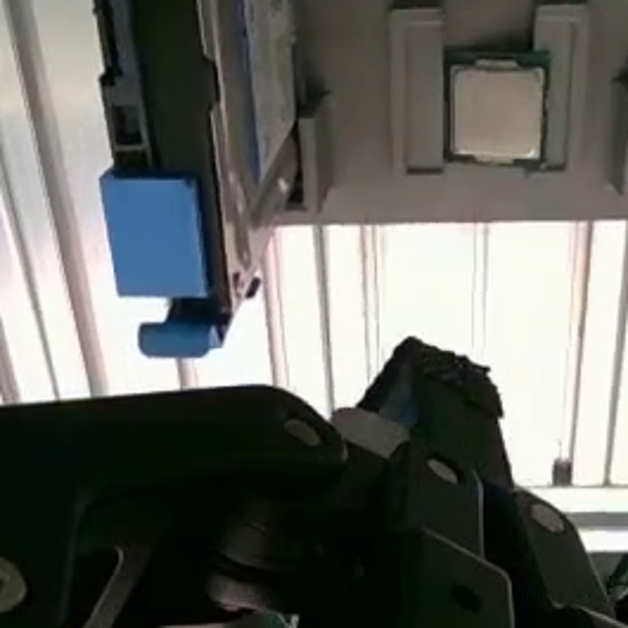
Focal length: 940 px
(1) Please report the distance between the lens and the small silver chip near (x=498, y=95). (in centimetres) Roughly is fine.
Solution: 32 cm.
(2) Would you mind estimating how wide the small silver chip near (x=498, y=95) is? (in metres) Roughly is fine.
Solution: 0.03 m.
